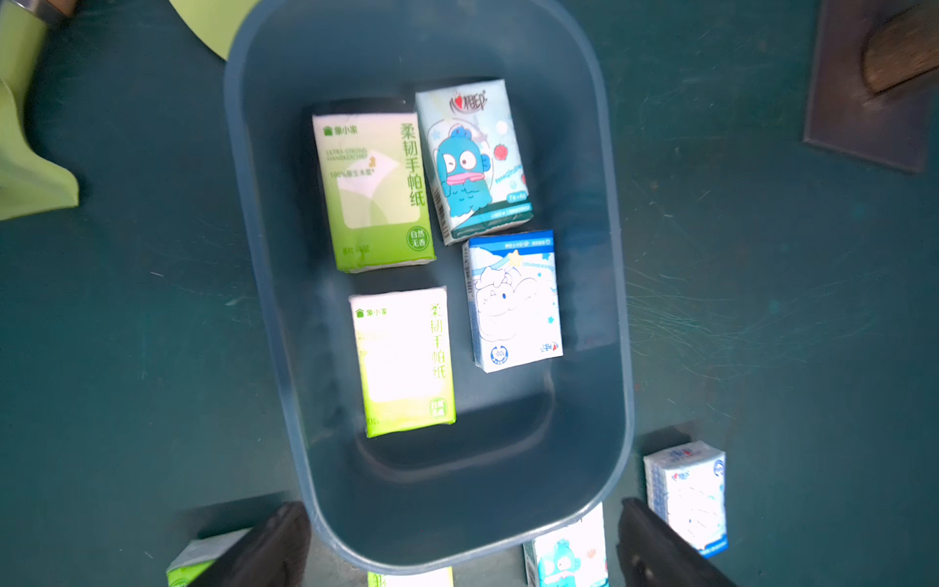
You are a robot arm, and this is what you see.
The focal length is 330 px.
**Question:** I'm aiming for the dull blue storage box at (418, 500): left or right from here?
**Answer:** left

**Question:** Tell me how to nudge the arm so it's aiming right at the light blue cartoon packet at (464, 115). (Unit: cm) Number only. Positive means right and up.
**Answer:** +0.0, +9.6

**Question:** The light blue cartoon packet at (464, 115): still ahead of the fingertips after they advance 30cm in the direction they face?
**Answer:** no

